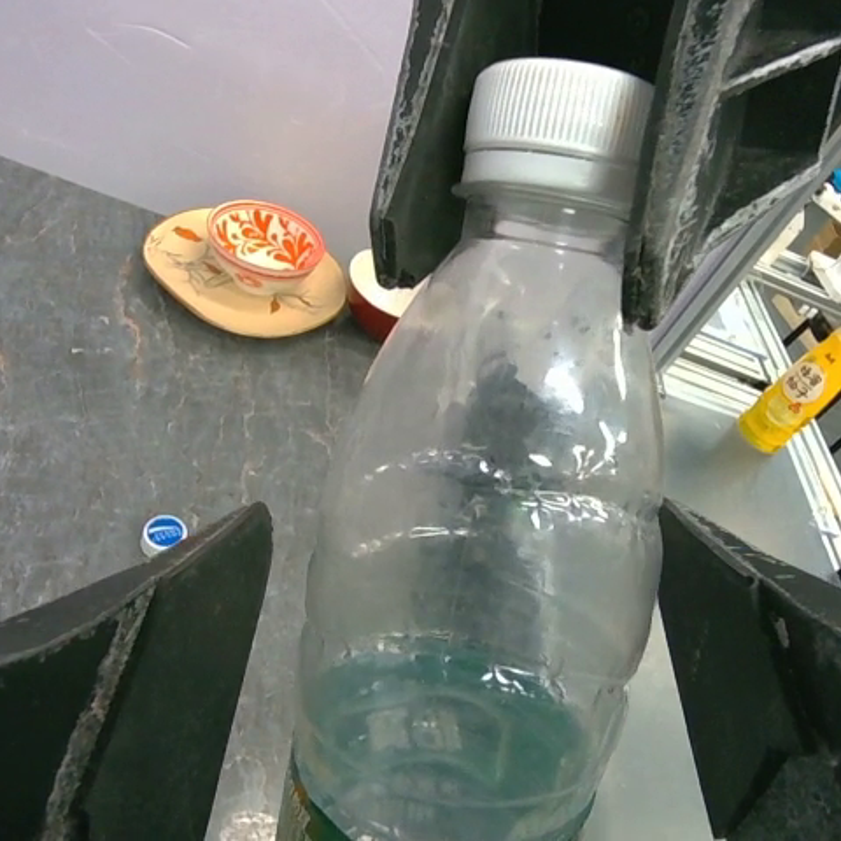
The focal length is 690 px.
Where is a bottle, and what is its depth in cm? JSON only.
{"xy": [487, 552], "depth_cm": 9.5}
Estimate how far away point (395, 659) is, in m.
0.098
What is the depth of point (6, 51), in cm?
67.9
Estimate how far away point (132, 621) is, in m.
0.086
